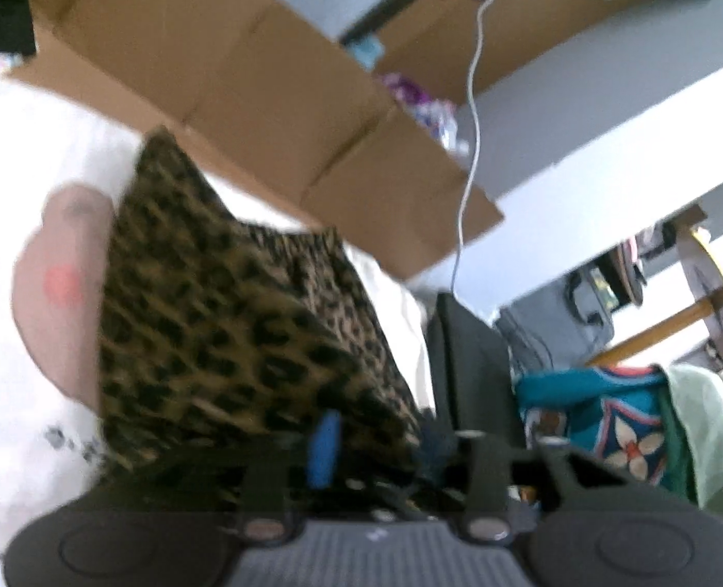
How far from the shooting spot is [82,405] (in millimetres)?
219

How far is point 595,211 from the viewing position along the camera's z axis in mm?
556

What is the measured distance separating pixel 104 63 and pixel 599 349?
4.336 feet

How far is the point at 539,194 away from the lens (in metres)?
0.541

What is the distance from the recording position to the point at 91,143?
31.8 cm

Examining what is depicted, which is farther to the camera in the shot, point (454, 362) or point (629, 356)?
point (629, 356)

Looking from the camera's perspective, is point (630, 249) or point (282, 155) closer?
point (282, 155)

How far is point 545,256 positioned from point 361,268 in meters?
0.347

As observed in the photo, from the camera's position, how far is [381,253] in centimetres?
62.5

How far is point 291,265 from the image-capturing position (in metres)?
0.403

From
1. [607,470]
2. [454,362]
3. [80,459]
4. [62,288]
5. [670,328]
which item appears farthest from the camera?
[670,328]

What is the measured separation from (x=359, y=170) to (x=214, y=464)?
497 mm

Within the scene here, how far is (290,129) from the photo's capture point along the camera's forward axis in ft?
1.606

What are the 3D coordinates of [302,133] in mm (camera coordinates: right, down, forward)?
(-82, -224, 493)

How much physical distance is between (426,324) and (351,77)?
1.298 ft

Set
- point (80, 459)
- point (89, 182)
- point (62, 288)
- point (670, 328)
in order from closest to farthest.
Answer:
point (80, 459)
point (62, 288)
point (89, 182)
point (670, 328)

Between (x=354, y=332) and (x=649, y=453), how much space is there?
49.7 cm

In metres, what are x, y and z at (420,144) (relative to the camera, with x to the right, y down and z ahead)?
(0.079, -0.207, 0.492)

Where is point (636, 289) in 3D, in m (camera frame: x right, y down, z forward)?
(0.771, -0.029, 0.867)

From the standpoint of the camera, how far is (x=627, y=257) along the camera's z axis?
802 mm

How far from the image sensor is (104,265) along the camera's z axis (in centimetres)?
28.5

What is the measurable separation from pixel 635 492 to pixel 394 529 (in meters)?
0.052

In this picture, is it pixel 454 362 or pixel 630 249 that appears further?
pixel 630 249
